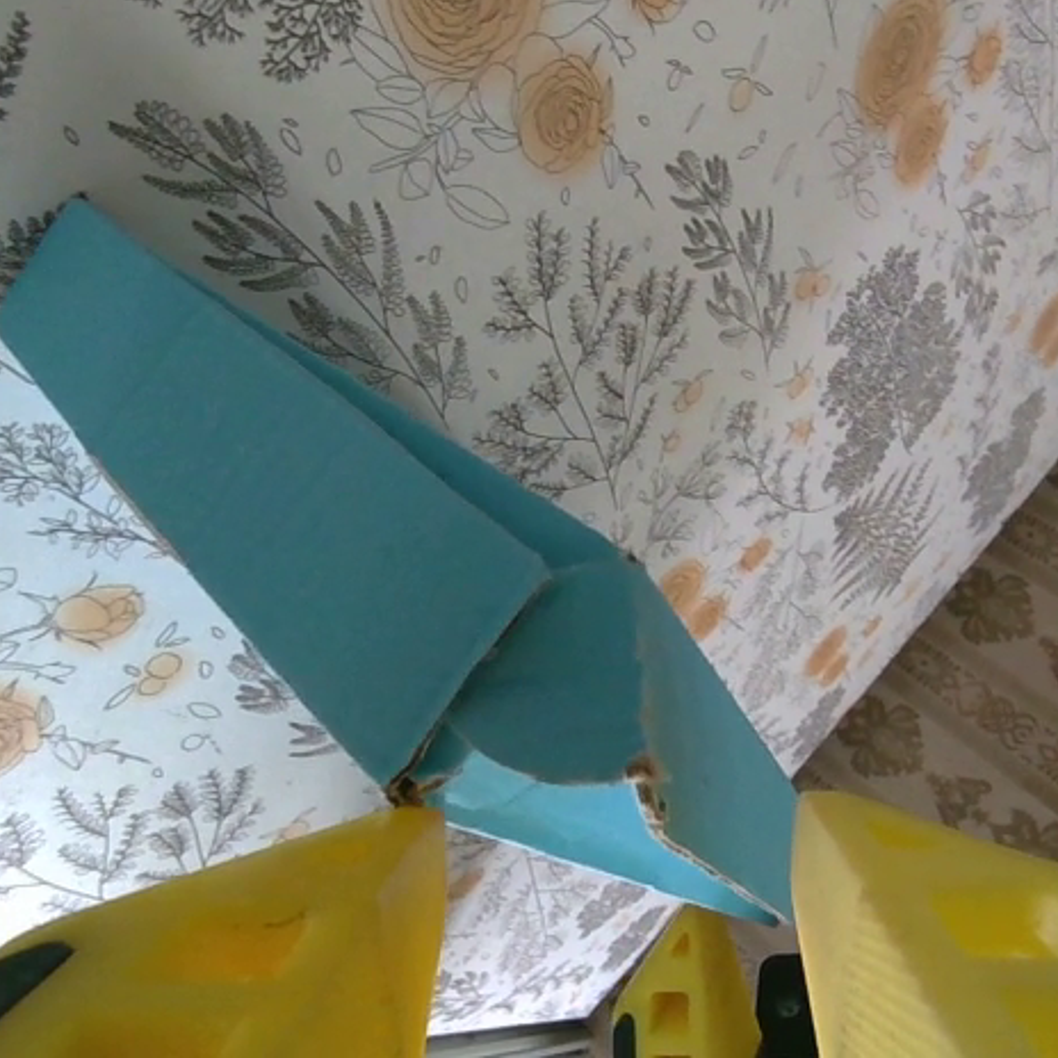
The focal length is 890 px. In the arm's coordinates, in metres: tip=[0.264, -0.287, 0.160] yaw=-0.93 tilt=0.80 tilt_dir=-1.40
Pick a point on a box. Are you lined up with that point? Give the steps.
Box: at (295, 466)
Spot straight below the gripper: (103, 312)
Error right in the picture ≈ -0.002 m
Error up in the picture ≈ 0.020 m (measured in the arm's xy plane; from this camera angle, the point appears below the landing spot)
Picture right, in the arm's axes = (cos(yaw), sin(yaw)) = (cos(-0.93), sin(-0.93)) = (0.598, -0.802)
Picture up, in the arm's axes = (-sin(yaw), cos(yaw)) = (0.802, 0.598)
Move = error right × picture right + error up × picture up = -0.002 × (0.598, -0.802) + 0.020 × (0.802, 0.598) = (0.015, 0.014) m
Goal = tip + move = (0.264, -0.287) + (0.015, 0.014) = (0.279, -0.273) m
Length of the move = √(0.015² + 0.014²) = 0.021 m
Lined up (within 0.02 m)? 0.021 ≥ 0.02, so no
